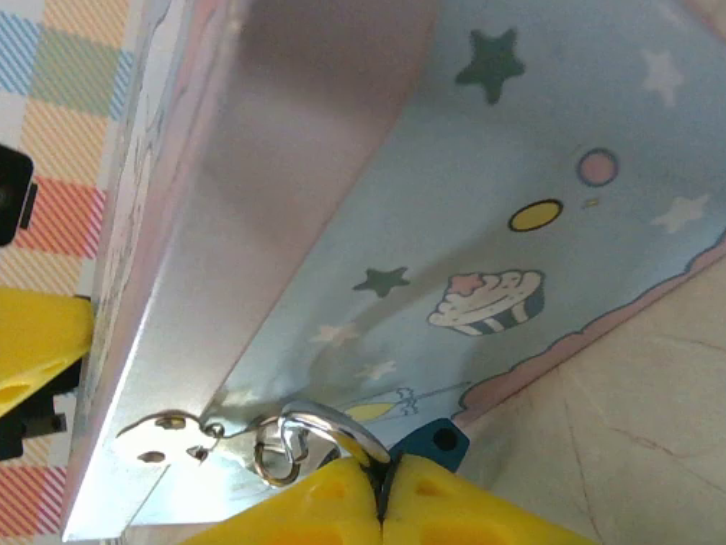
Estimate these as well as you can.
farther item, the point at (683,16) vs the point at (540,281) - the point at (540,281)
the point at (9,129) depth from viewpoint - 0.656m
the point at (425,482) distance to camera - 0.081m
